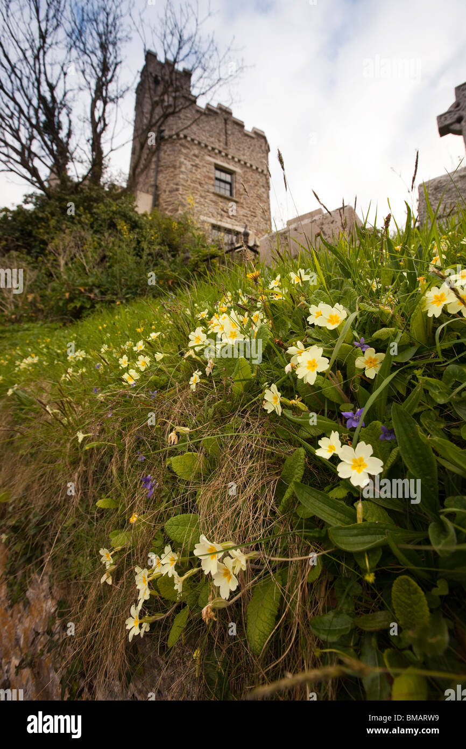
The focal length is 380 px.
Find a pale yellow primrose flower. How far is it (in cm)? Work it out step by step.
Pixel: (358, 464)
Edges: (338, 456), (381, 471)
Apparent size = sqrt((381 - 338)^2 + (471 - 456)^2) = 46 px
Physical size ≈ 3.2 cm
Depth = focal length * physical size / apparent size = 380 * 3.2 / 46 = 26.4 cm
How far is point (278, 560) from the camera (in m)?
0.30
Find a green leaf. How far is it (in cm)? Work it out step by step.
Pixel: (416, 457)
Edges: (396, 403), (436, 509)
Apparent size = sqrt((436 - 396)^2 + (509 - 403)^2) = 113 px
Physical size ≈ 8.0 cm
Depth = focal length * physical size / apparent size = 380 * 8.0 / 113 = 26.9 cm
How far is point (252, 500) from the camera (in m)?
0.35
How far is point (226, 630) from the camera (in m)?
0.33
